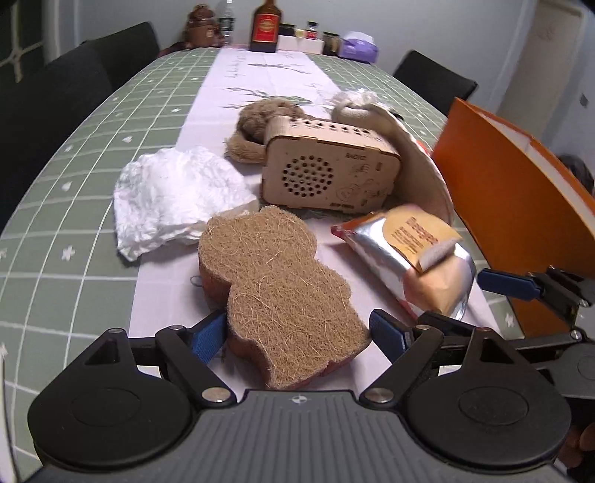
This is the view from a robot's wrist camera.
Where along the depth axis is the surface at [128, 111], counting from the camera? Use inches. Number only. 13.6
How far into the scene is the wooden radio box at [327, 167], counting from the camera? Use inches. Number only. 8.5
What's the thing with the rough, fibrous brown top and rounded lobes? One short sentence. It looks like a brown scrub sponge.
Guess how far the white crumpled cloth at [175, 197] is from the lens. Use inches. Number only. 8.0
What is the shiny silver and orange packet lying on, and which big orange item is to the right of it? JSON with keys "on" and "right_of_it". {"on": "table with a white runner", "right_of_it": "orange box"}
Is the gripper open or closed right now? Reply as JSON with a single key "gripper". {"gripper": "open"}
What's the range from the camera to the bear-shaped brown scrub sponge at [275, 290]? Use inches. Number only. 5.6
